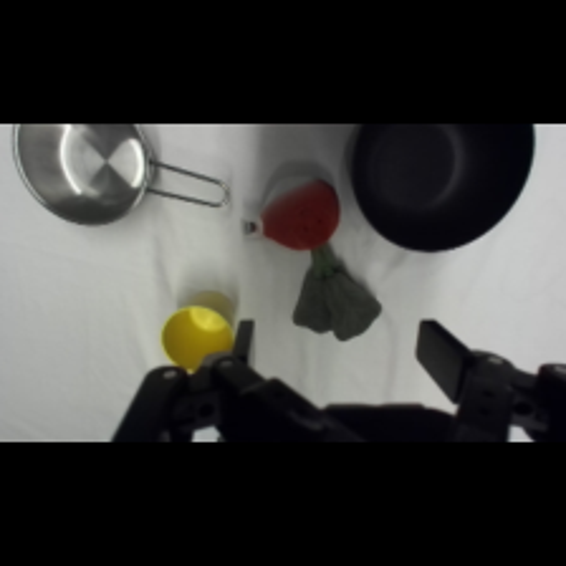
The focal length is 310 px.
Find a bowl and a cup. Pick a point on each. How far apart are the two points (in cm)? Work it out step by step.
Bowl: at (440, 183), depth: about 35.7 cm
Cup: at (195, 334), depth: about 40.2 cm
Offset across the image: about 35.1 cm
Depth offset = 40.2 - 35.7 = 4.5 cm
Distance = sqrt(offset across the image^2 + depth offset^2) = sqrt(35.1^2 + 4.5^2) = 35.4 cm
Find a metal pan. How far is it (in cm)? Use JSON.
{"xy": [79, 170], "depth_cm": 34.3}
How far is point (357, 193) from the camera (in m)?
0.310
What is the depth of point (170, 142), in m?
0.341
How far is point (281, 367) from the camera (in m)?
0.430
